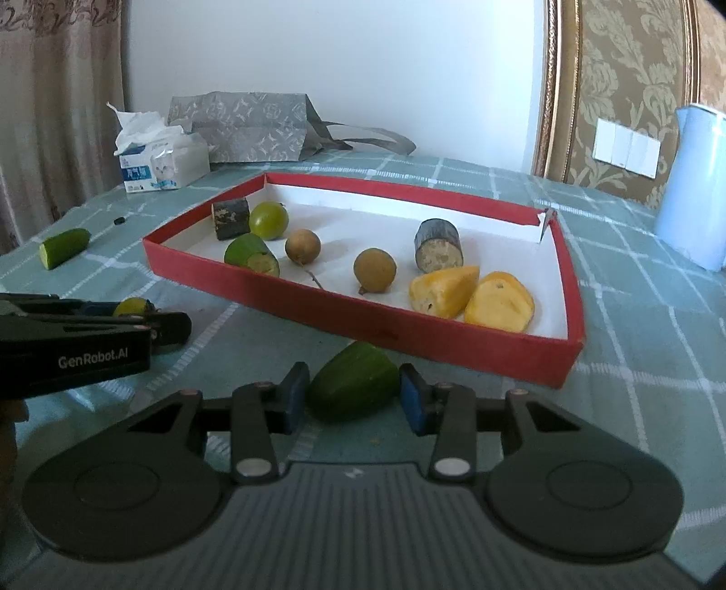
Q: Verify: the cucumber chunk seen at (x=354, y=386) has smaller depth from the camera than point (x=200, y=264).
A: Yes.
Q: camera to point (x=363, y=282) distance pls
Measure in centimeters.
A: 22.9 centimeters.
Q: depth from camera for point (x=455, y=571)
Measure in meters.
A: 0.032 meters.
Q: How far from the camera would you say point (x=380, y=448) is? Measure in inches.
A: 5.5 inches.
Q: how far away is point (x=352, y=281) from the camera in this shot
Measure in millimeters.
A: 247 millimeters.
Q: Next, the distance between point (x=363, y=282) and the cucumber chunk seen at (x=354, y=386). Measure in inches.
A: 4.3 inches.
